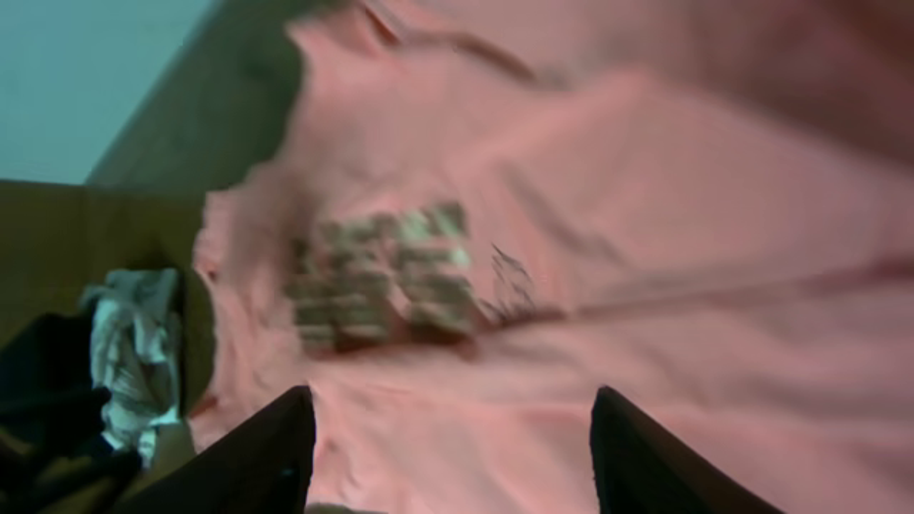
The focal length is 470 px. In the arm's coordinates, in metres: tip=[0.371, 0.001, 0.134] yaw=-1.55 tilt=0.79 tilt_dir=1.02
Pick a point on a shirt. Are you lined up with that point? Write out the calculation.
Shirt: at (686, 286)
Where the gripper would land, going straight down: (662, 326)
Offset right in the picture ≈ 0.009 m
Offset up in the picture ≈ 0.018 m
Picture right, in the arm's axes = (cos(yaw), sin(yaw)) = (cos(-1.55), sin(-1.55)) = (0.021, -1.000)
Picture up, in the arm's axes = (-sin(yaw), cos(yaw)) = (1.000, 0.021)
Move = offset right * picture right + offset up * picture up = 0.009 * (0.021, -1.000) + 0.018 * (1.000, 0.021) = (0.018, -0.009) m
Goal = tip + move = (0.371, 0.001) + (0.018, -0.009) = (0.389, -0.008) m
Distance to move = sqrt(0.018^2 + (-0.009)^2) = 0.02012 m
Lined up (within 0.02 m)? 0.02012 >= 0.02, so no
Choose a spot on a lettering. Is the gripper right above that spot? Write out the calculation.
Lettering: at (380, 271)
Where the gripper would land, going straight down: (662, 326)
Offset right in the picture ≈ -0.187 m
Offset up in the picture ≈ 0.015 m
Picture right, in the arm's axes = (cos(yaw), sin(yaw)) = (cos(-1.55), sin(-1.55)) = (0.021, -1.000)
Picture up, in the arm's axes = (-sin(yaw), cos(yaw)) = (1.000, 0.021)
Move = offset right * picture right + offset up * picture up = -0.187 * (0.021, -1.000) + 0.015 * (1.000, 0.021) = (0.011, 0.187) m
Goal = tip + move = (0.371, 0.001) + (0.011, 0.187) = (0.382, 0.188) m
Distance to move = sqrt(0.011^2 + 0.187^2) = 0.187 m
Lined up (within 0.02 m)? 0.187 >= 0.02, so no
